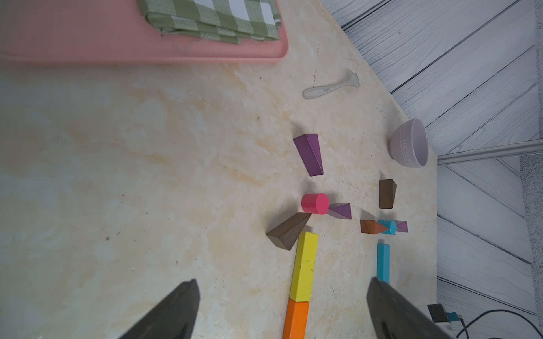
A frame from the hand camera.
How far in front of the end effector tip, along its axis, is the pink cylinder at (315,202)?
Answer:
roughly 167 millimeters
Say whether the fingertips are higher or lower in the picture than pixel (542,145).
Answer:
lower
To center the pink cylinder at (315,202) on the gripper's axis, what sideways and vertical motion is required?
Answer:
54 millimeters to the right; 63 millimeters down
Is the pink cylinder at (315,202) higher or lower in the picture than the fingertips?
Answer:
higher
